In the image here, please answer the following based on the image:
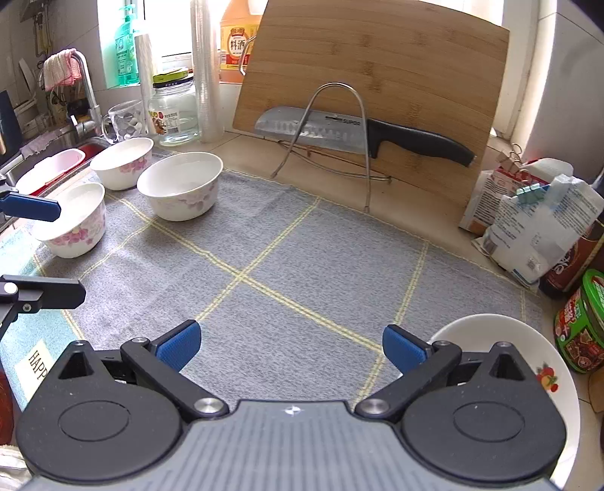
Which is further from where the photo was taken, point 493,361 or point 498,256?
point 498,256

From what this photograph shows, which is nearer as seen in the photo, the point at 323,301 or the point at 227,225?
the point at 323,301

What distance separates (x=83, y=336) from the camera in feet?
0.673

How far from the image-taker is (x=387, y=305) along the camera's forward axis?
0.247m

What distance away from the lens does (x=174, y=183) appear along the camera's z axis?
1.149ft

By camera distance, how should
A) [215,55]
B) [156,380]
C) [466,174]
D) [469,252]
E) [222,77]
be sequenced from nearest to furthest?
[156,380], [466,174], [469,252], [215,55], [222,77]

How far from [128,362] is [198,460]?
4.9cm

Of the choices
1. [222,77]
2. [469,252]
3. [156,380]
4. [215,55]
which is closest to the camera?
[156,380]

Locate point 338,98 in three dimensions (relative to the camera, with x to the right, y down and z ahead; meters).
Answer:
(0.059, -0.202, 0.308)

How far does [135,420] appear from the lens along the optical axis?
1.74 inches

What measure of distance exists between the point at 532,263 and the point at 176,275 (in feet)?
1.298

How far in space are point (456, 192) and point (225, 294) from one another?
277 millimetres

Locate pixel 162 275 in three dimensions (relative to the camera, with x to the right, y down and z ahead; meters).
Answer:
(-0.131, 0.016, 0.264)

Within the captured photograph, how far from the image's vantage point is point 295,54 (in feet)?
1.038

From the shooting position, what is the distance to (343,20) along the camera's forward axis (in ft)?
0.878

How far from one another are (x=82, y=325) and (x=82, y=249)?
0.097 metres

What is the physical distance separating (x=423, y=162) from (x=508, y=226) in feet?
0.425

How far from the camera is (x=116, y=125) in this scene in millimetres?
451

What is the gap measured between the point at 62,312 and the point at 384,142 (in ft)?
1.347

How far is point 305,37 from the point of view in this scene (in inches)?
11.83

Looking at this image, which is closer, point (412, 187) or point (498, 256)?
point (498, 256)

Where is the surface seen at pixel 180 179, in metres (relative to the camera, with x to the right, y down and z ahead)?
(-0.152, -0.109, 0.353)

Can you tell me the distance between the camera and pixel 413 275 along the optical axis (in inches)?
10.74
